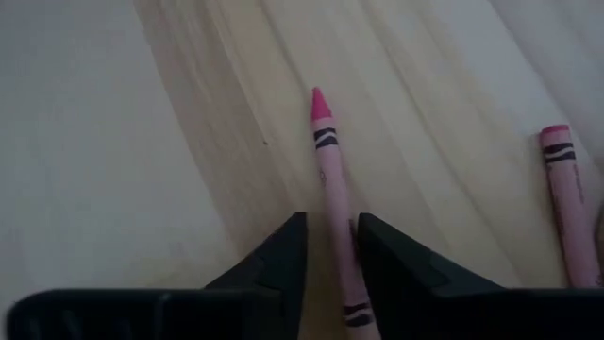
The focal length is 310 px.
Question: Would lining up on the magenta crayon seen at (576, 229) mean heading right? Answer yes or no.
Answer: yes

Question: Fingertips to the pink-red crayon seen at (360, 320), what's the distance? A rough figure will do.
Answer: about 3 cm

